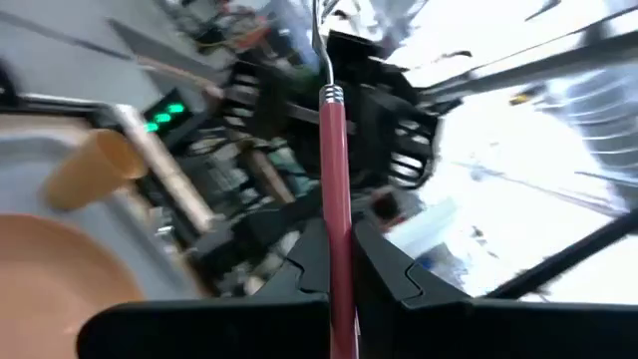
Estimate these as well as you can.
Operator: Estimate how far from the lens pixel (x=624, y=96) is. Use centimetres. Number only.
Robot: 196.0
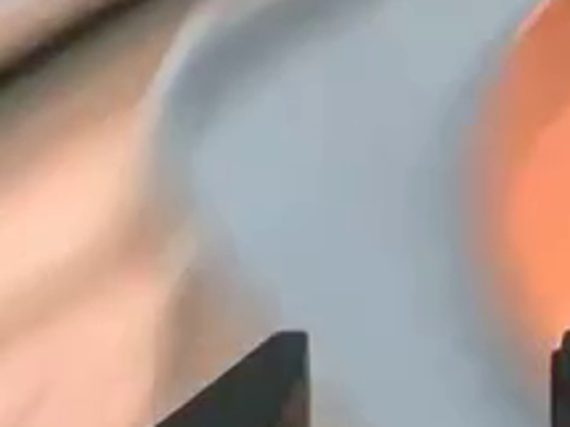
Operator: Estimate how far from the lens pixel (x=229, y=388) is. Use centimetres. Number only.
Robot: 8.7
